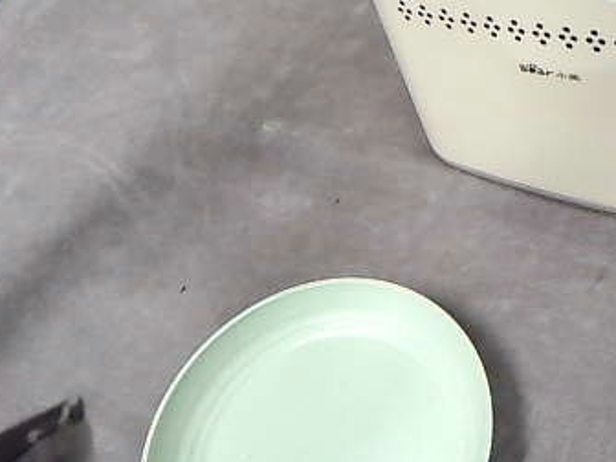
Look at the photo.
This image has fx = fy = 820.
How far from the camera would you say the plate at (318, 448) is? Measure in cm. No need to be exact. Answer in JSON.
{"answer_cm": 45}
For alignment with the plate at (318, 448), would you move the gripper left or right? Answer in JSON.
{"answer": "left"}
